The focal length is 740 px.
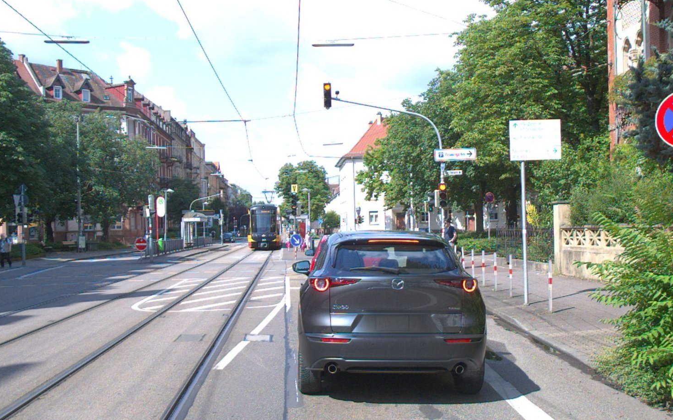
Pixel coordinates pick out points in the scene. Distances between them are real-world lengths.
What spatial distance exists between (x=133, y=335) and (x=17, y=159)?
37.8 meters

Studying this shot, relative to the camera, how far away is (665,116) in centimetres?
786

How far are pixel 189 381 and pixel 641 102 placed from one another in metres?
9.28

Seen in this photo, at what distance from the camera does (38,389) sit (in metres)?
7.37

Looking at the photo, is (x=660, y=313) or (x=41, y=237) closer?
(x=660, y=313)

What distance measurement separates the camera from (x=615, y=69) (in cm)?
3031

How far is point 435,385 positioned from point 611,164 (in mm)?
18732

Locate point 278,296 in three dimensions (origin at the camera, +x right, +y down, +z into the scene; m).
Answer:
(-1.39, 1.96, 17.60)

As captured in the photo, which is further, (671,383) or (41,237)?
(41,237)

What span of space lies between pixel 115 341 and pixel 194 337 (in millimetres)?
1100

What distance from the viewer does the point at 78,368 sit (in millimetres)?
8523

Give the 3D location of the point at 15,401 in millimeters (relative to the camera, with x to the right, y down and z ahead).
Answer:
(-2942, 1681, 6792)

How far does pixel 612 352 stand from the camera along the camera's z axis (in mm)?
8482

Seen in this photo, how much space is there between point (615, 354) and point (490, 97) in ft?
85.2

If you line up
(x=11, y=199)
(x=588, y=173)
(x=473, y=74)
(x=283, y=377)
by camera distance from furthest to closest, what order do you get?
(x=11, y=199) > (x=473, y=74) > (x=588, y=173) > (x=283, y=377)

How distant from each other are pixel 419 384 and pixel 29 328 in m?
8.05

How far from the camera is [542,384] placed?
7568mm

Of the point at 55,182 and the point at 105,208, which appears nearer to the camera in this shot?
the point at 55,182

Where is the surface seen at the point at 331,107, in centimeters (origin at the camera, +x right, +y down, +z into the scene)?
(-17, -345, 2614)

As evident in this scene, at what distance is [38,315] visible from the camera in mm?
14425

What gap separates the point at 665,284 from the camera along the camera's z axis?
6.95 m

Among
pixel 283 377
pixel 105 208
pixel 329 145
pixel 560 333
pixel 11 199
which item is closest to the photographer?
pixel 283 377

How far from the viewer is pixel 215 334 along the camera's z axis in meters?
11.1
